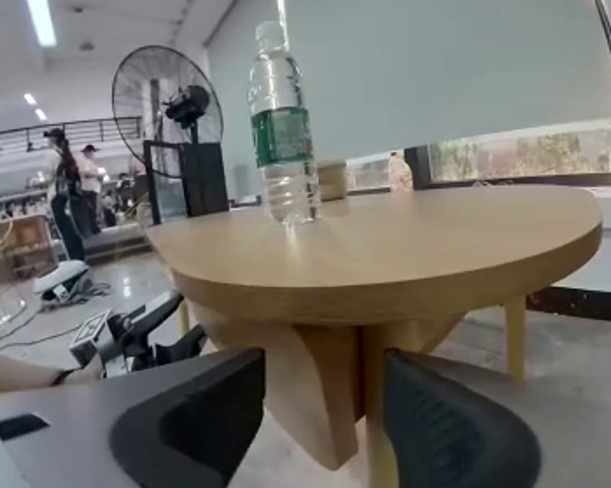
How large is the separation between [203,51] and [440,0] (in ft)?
11.941

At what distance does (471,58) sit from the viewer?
89.3 centimetres

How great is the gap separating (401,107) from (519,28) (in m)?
0.690

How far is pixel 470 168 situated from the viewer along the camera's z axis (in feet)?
3.823

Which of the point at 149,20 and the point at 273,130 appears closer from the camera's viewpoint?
the point at 273,130

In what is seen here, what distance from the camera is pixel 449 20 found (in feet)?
2.943

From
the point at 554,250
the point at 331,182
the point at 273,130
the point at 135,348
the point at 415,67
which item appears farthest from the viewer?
the point at 415,67

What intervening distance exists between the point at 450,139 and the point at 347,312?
1322 millimetres

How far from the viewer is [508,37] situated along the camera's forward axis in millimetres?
737

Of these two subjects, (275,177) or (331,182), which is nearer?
(275,177)

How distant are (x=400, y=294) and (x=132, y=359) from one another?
1.279ft

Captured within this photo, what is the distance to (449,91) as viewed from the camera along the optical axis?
1.031 metres

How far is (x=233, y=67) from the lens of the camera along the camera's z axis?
2.654m

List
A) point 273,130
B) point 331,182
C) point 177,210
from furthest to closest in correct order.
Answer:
point 177,210, point 331,182, point 273,130

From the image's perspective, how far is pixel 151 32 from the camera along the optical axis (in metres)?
3.005

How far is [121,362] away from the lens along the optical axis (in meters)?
0.311

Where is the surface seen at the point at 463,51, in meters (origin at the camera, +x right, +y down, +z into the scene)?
(0.716, -0.871, 0.911)

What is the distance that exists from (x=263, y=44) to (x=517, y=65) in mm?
1162

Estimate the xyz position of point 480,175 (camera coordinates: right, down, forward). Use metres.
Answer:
(0.867, -0.326, 1.135)

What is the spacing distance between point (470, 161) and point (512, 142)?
0.234 m

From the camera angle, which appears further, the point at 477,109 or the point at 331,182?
the point at 477,109

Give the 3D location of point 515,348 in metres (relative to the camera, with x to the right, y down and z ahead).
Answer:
(0.366, 0.196, 0.382)

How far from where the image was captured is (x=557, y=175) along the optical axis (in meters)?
0.858
